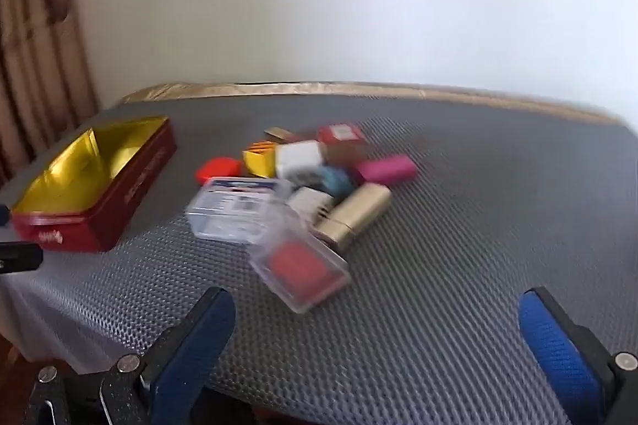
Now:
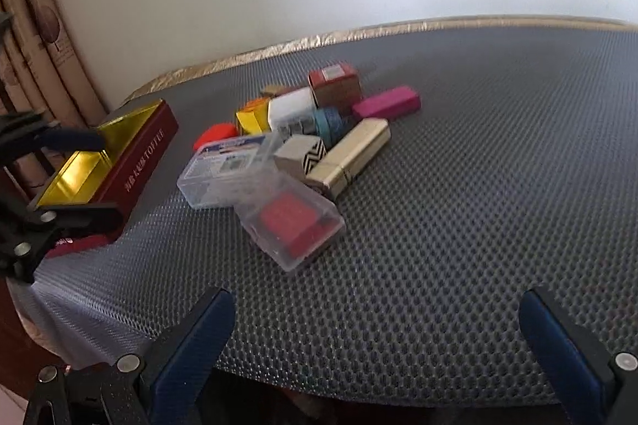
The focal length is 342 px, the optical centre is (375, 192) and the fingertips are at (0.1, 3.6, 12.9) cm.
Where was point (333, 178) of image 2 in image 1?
[339, 234]
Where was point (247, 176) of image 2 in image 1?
[257, 219]
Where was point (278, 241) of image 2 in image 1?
[287, 284]
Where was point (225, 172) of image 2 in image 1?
[236, 210]
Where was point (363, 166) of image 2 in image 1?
[365, 228]
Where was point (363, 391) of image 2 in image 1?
[362, 421]
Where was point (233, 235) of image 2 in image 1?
[239, 270]
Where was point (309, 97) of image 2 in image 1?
[318, 152]
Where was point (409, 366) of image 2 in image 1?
[408, 402]
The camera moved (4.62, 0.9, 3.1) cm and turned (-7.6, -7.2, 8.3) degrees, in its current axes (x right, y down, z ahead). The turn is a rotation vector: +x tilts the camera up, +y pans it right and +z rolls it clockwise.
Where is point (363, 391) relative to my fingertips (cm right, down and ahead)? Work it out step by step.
In image 1: (362, 421)
Lens distortion: too large to triangulate
Estimated depth ≈ 17.0 cm
Right of the camera ≈ -0.7 cm
Down from the camera ≈ 11.3 cm
Offset = (right, down, depth) − fingertips = (-0.7, 11.3, 17.0) − (0.1, 3.6, 12.9) = (-0.8, 7.7, 4.1) cm
Between the fingers? no
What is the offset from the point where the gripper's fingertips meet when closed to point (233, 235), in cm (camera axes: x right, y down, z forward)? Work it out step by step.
In image 1: (239, 270)
Lens distortion: small
Corrected for the turn = (239, 270) rotated by (7.6, 7.2, -8.3) degrees = (298, 236)
Shift in x = 298 − 233 = 65 px
Pixels from centre = 298 − 375 = -77 px
Depth = (focal length × move right − pixels from centre × move ahead) / shift = (342 × 4.62 − (-77) × 3.1) / 65 = (1580.04 − (-238.7)) / 65 = 1818.74 / 65 = 28.0 cm
Right of the camera ≈ -12.5 cm
Down from the camera ≈ 3.8 cm
Offset = (right, down, depth) − fingertips = (-12.5, 3.8, 28.0) − (0.1, 3.6, 12.9) = (-12.6, 0.2, 15.1) cm
Between the fingers? no
